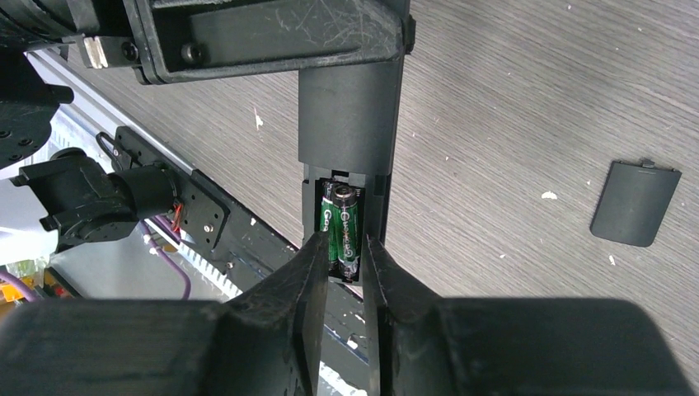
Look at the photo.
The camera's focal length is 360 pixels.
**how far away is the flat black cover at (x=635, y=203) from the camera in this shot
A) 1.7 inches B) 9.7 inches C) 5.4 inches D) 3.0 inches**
B) 9.7 inches

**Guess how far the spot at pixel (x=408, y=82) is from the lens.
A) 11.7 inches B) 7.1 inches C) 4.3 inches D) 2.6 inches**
A) 11.7 inches

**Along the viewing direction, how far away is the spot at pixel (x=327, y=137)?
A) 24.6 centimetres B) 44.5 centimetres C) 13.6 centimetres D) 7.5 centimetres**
C) 13.6 centimetres

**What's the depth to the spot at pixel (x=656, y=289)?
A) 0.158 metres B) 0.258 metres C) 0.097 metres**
B) 0.258 metres

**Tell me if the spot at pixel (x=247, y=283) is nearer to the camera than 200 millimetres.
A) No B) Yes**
A) No

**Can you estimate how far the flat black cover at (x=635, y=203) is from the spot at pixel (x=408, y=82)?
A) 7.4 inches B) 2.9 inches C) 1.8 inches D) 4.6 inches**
A) 7.4 inches

